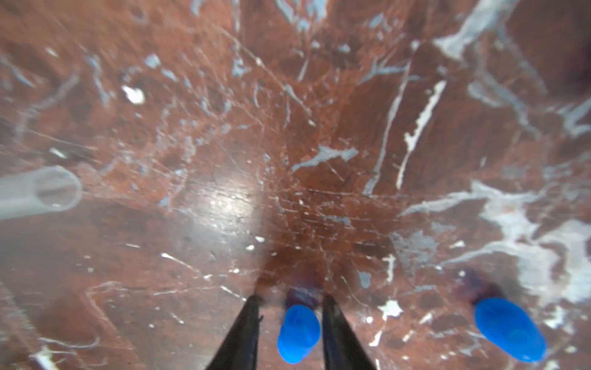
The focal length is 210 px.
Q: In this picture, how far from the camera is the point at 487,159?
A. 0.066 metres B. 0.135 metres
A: A
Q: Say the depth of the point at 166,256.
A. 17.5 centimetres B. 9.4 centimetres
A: B
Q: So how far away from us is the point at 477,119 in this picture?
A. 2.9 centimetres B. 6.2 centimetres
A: B
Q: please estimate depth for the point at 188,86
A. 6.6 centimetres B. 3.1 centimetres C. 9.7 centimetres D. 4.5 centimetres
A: A
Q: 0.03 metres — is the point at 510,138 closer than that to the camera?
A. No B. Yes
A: A
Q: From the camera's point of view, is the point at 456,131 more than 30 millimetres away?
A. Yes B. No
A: A
